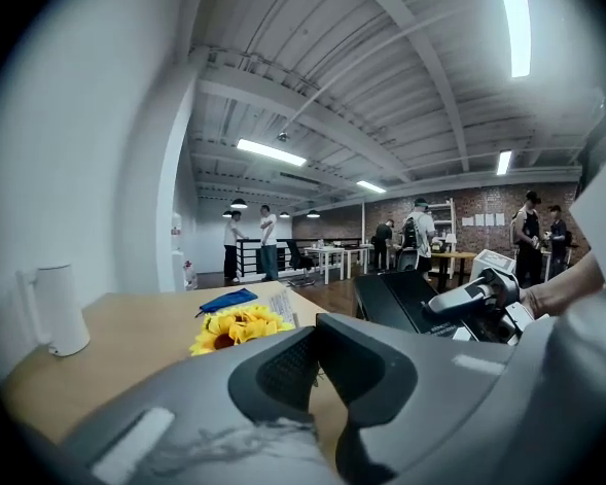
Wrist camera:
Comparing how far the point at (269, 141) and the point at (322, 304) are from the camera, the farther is the point at (269, 141).
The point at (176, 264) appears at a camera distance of 1.47 m.
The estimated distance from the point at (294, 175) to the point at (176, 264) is 3.60 m.
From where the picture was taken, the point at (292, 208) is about 5.93 m away.
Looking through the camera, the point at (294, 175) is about 4.14 m away.
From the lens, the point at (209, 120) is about 1.99 m away.
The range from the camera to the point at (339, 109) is 1.87 m.
